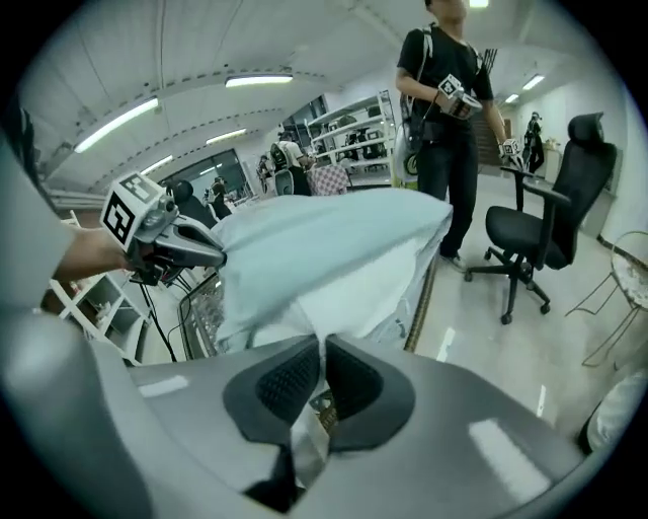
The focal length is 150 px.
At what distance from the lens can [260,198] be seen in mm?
5203

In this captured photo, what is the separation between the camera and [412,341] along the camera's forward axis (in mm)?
181

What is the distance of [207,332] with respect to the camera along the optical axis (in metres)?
0.305

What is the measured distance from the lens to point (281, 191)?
2.205 metres

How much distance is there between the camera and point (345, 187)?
2.533 meters

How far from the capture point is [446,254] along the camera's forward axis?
1.074 metres

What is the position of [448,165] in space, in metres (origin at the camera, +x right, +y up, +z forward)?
(0.736, 0.557, 0.669)

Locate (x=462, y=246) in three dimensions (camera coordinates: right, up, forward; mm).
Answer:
(1259, 120, 1104)

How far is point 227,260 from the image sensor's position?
21.5cm

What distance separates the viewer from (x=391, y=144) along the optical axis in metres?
2.442

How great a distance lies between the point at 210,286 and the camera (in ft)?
1.415
